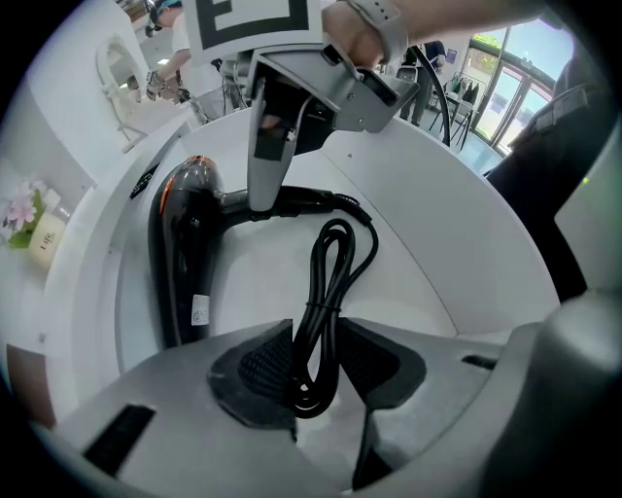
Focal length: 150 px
Which is more close to camera, pixel (380,229) or pixel (318,126)?
pixel (318,126)
Tell me which of pixel (252,172) and pixel (235,181) sits nearer to the lens.
pixel (252,172)
What distance separates pixel (213,127) from pixel (355,325)? (Unit: mm) Number only.
452
Between pixel (427,165) and pixel (213,127), what's closest to the camera?
pixel (427,165)
